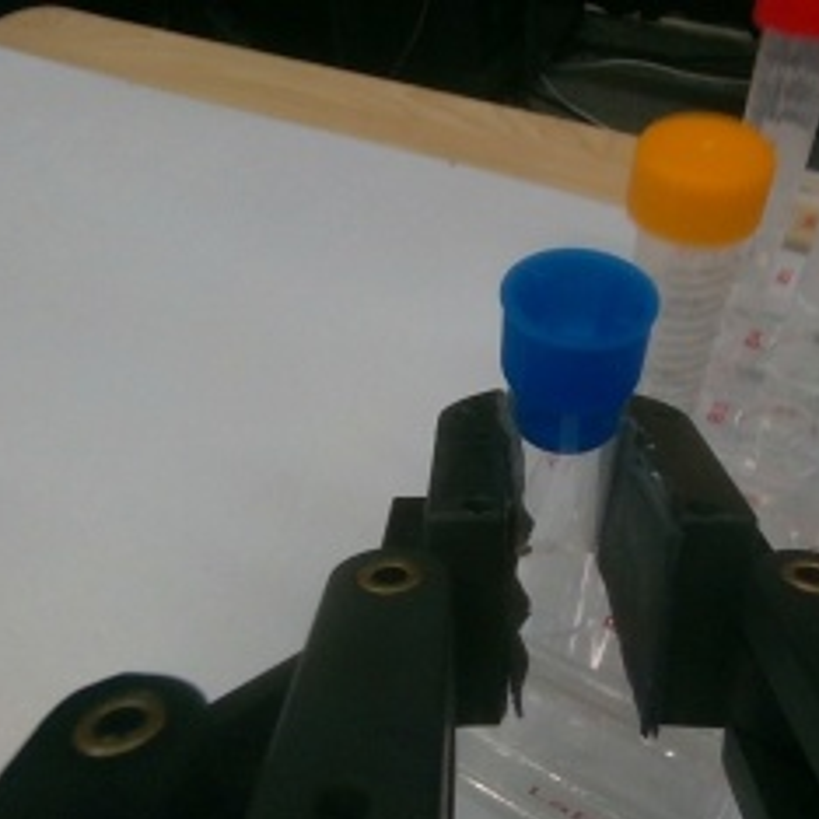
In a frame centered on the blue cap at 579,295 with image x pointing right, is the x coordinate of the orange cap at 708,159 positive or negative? positive
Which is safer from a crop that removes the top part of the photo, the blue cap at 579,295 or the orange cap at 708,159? the blue cap
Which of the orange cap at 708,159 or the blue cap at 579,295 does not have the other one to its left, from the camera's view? the blue cap
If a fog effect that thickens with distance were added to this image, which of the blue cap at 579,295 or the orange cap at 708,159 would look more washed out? the orange cap
